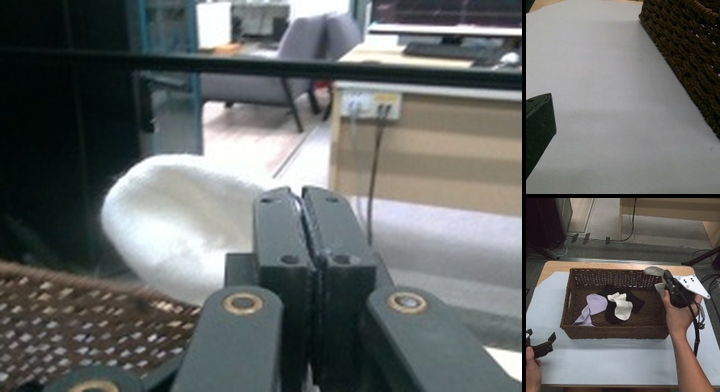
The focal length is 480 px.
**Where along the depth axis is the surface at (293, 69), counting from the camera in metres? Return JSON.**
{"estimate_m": 1.05}

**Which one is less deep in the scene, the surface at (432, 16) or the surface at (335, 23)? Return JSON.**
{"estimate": "surface at (432, 16)"}

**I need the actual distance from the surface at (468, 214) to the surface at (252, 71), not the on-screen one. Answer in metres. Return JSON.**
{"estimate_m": 1.46}

